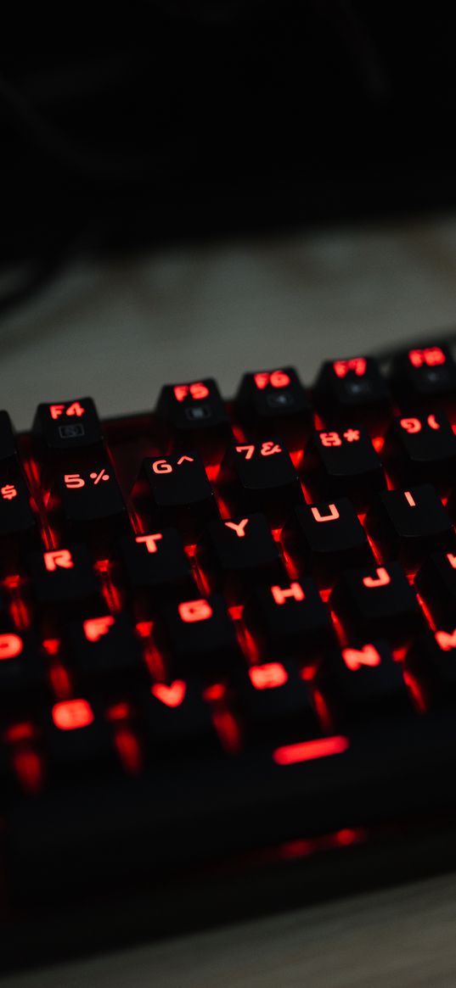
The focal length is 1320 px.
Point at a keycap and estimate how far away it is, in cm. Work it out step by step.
Location: (363, 683)
Edges: (318, 672), (409, 698)
Apparent size = √((409 - 318)² + (698 - 672)²) = 95 px
Actual size ≈ 1.8 cm
Distance from the camera = focal length × actual size / apparent size = 1320 × 1.8 / 95 = 25.0 cm
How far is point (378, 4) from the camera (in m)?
0.37
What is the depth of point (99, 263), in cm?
36.5
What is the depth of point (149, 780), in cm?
23.8
